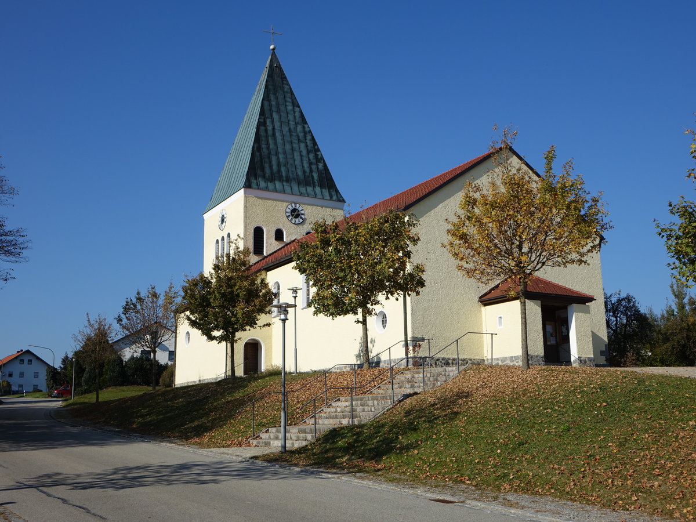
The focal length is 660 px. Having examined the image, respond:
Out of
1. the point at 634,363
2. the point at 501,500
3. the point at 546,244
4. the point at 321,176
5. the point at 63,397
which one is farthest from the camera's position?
the point at 63,397

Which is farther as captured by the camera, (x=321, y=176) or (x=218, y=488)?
(x=321, y=176)

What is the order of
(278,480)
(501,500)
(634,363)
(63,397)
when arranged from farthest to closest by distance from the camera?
(63,397) > (634,363) > (278,480) > (501,500)

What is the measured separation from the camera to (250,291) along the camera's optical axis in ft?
96.4

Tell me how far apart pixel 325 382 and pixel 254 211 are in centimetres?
2274

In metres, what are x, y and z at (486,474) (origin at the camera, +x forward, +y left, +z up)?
(11.46, -2.41, -3.69)

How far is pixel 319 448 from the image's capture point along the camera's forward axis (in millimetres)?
15258

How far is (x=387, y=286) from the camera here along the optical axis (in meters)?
22.6

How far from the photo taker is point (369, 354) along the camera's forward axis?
89.0 ft

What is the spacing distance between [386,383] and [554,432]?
804 centimetres

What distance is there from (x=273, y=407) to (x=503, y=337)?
924 cm

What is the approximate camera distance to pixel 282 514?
8719 mm

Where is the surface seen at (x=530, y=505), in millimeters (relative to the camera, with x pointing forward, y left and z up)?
(9562, -2638, -3536)

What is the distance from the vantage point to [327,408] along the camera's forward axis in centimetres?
1902

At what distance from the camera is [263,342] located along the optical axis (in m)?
35.3

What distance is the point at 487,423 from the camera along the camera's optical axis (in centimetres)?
1392

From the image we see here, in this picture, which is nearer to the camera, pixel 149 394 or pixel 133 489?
pixel 133 489

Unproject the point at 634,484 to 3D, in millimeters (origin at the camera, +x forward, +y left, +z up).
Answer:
(9898, -4285, -3339)

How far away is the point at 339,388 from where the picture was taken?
791 inches

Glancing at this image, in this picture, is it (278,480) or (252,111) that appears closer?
(278,480)

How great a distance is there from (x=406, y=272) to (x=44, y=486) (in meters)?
15.2

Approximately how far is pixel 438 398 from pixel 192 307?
50.6ft

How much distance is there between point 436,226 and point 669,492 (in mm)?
18155
